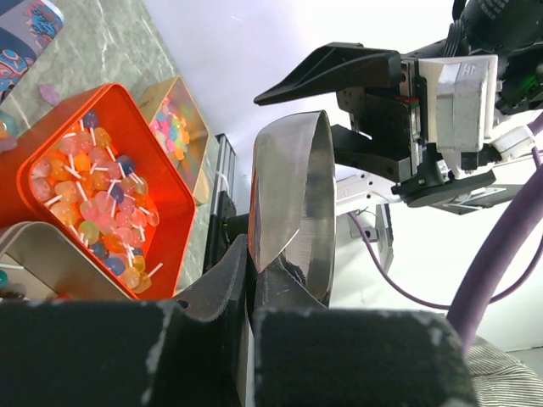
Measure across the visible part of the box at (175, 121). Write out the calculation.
Real span ≈ 18.7 cm
Edge pixels: (155, 84), (205, 176)
Apparent span = √((205 − 155)² + (176 − 84)²) = 105 px
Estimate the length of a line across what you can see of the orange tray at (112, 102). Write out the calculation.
Real span ≈ 20.1 cm
Edge pixels: (21, 135), (191, 225)
Apparent span = √((191 − 21)² + (225 − 135)²) = 192 px
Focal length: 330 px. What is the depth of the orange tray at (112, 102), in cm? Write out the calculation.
Distance from the camera = focal length × real span ÷ apparent span = 330 × 20.1 ÷ 192 = 34.5 cm
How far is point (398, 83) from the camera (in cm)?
22.8
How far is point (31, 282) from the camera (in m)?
0.258
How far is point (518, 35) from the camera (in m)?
0.223
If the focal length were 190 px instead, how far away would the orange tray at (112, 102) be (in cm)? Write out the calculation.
Distance from the camera = focal length × real span ÷ apparent span = 190 × 20.1 ÷ 192 = 19.9 cm
